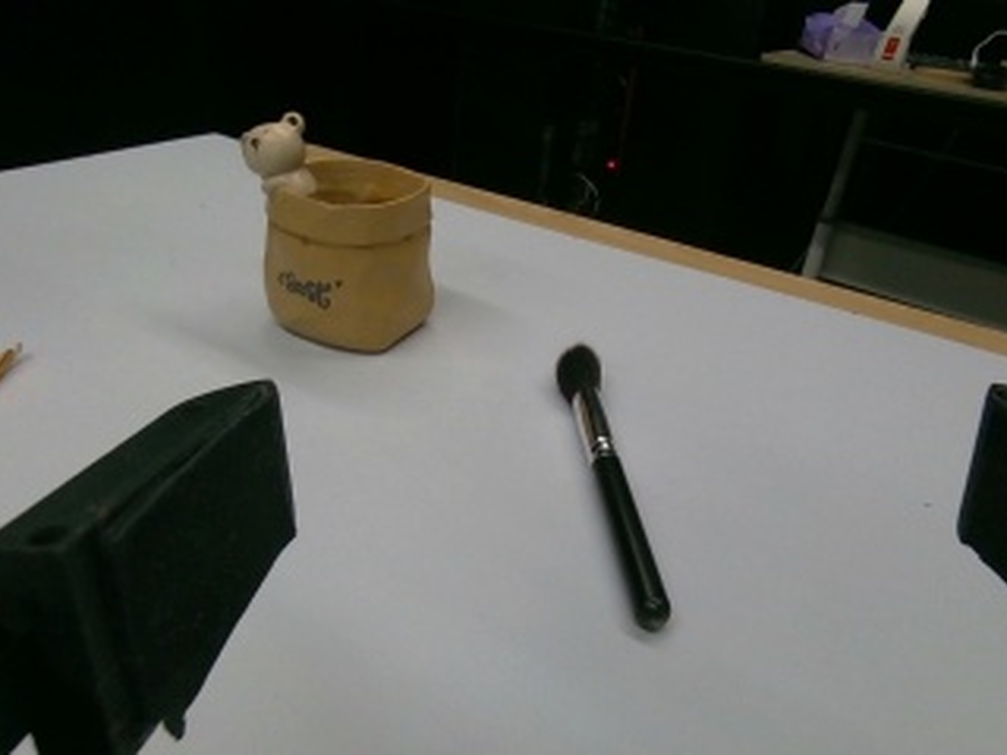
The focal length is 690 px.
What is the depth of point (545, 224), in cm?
58.0
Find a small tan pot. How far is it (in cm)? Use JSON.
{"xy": [347, 234], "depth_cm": 30.6}
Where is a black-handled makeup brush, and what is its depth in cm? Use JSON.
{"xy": [580, 363], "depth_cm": 31.2}
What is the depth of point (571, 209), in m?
2.043
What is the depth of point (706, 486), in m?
0.274
